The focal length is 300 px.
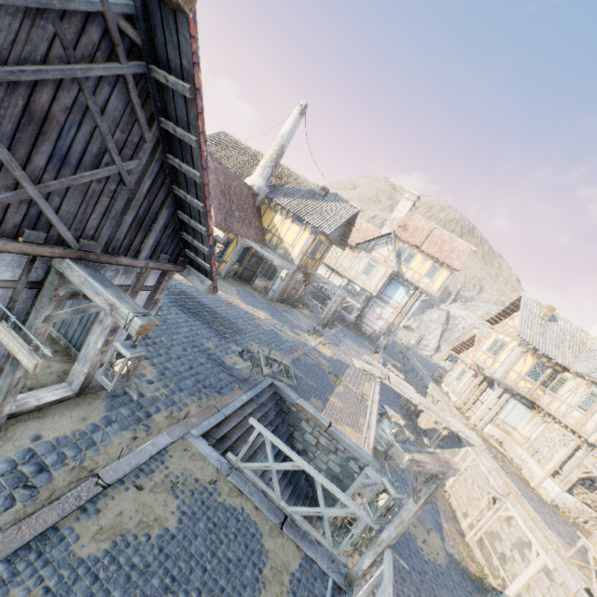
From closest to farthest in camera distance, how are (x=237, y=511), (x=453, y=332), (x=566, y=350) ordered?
(x=237, y=511) < (x=566, y=350) < (x=453, y=332)

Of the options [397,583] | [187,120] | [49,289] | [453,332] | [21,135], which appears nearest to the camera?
[21,135]

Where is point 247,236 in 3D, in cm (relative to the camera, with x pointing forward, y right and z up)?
(1834, -312, 381)

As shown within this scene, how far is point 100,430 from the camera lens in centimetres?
527

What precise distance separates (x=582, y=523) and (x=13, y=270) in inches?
1013

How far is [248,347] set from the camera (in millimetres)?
11906

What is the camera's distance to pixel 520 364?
20.0 m

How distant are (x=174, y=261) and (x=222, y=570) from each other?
489 centimetres

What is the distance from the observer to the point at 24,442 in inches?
174

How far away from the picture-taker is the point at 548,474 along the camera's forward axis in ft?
55.4

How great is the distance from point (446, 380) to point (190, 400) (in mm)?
28710

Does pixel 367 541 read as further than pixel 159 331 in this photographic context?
Yes

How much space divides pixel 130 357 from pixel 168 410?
3678 mm

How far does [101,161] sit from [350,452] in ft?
33.1

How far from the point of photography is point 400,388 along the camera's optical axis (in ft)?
61.7

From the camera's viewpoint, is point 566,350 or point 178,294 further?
point 566,350

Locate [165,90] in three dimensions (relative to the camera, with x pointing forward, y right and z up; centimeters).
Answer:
(324, -144, 226)

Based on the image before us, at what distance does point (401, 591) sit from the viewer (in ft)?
32.8

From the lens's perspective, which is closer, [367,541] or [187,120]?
[187,120]

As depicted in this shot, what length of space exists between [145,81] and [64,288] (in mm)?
2584

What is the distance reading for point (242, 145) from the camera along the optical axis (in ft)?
79.6

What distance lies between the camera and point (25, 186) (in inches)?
112

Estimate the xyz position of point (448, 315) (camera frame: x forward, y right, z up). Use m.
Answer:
(62.34, 31.27, -3.60)
